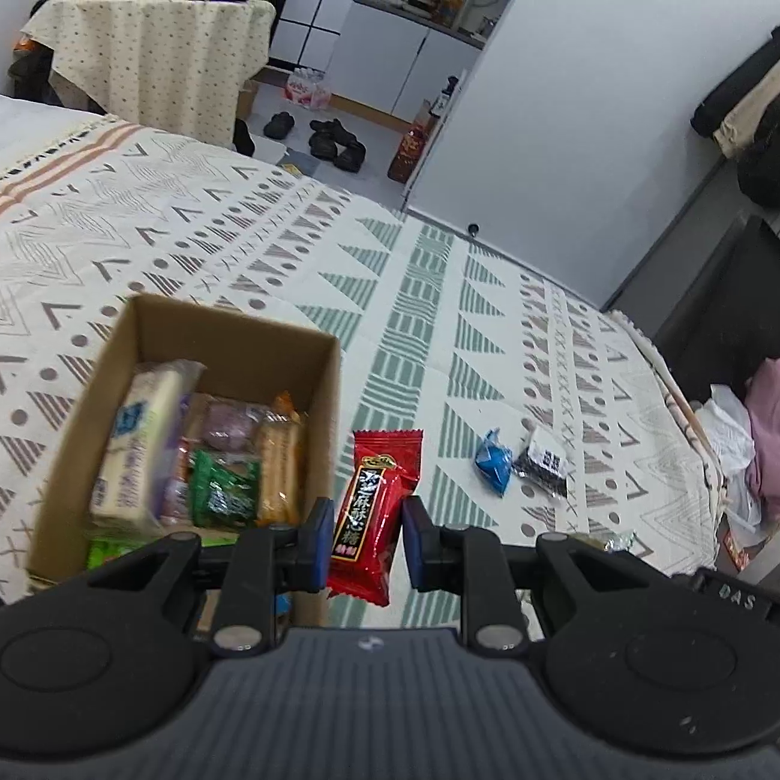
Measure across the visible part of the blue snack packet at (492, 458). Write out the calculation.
Real size ≈ 4.9 cm
Edges: (483, 439), (507, 486)
Size in pixels = sqrt((507 - 483)^2 + (486 - 439)^2) = 53 px
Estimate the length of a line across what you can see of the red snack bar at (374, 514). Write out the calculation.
Real size ≈ 5.7 cm
Edges: (358, 596), (391, 431)
Size in pixels = sqrt((391 - 358)^2 + (596 - 431)^2) = 168 px
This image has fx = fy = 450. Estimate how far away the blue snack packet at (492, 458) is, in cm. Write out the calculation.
Depth = focal length * real size / size in pixels = 450 * 4.9 / 53 = 41.6 cm
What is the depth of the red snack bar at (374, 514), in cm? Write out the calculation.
Depth = focal length * real size / size in pixels = 450 * 5.7 / 168 = 15.3 cm
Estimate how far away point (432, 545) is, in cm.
10.6
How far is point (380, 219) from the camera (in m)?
0.651
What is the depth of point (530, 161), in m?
1.345
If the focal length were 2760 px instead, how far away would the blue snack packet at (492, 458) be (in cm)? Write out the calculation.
Depth = focal length * real size / size in pixels = 2760 * 4.9 / 53 = 255.2 cm
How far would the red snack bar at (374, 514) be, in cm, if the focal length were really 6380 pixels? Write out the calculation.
Depth = focal length * real size / size in pixels = 6380 * 5.7 / 168 = 216.5 cm
